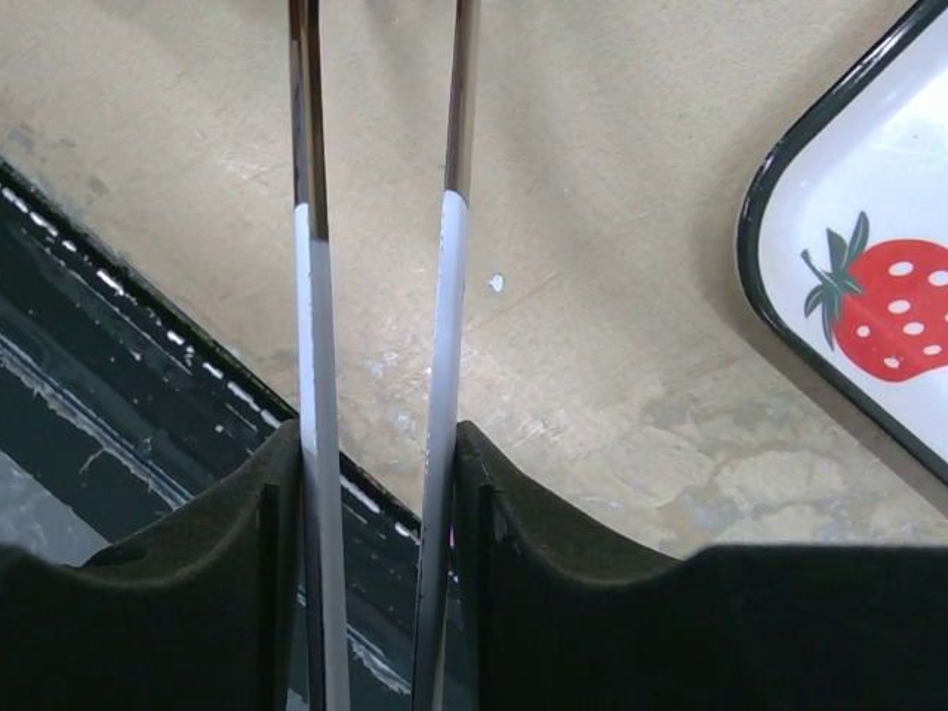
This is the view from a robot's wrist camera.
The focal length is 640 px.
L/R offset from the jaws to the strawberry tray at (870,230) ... 16 cm right
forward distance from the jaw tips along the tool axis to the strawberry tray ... 8 cm
